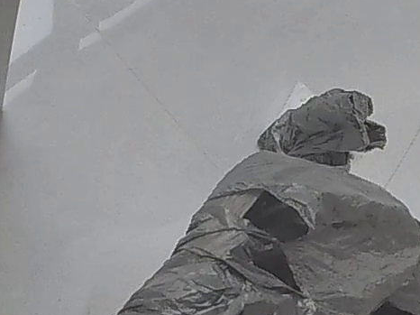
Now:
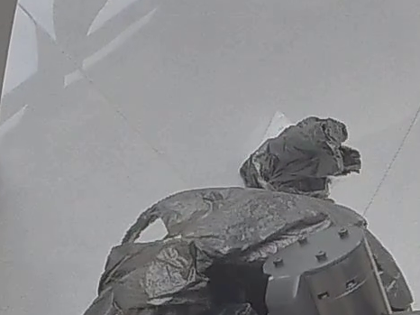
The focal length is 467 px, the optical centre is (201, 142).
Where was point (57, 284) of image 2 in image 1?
[64, 251]
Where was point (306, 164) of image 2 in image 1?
[330, 137]
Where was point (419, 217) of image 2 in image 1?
out of view
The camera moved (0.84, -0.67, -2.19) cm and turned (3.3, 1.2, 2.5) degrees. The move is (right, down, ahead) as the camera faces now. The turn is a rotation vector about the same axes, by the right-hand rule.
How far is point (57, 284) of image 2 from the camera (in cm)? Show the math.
Match in image 1: (64, 251)
Lens distortion: too large to triangulate
Depth by eye ≈ 45.2 cm
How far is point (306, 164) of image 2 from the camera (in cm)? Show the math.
Match in image 1: (330, 137)
Lens distortion: small
Corrected for the turn = (330, 137) rotated by (-3.3, -1.2, -2.5) degrees = (320, 158)
Shift in x = 320 − 306 = 14 px
Pixels from centre = 320 − 201 = 119 px
Depth = (focal length × move right − pixels from centre × move ahead) ÷ shift = (467 × 0.84 − 119 × (-2.19)) ÷ 14 = (392.28 − (-260.61)) ÷ 14 = 652.89 ÷ 14 = 46.6 cm
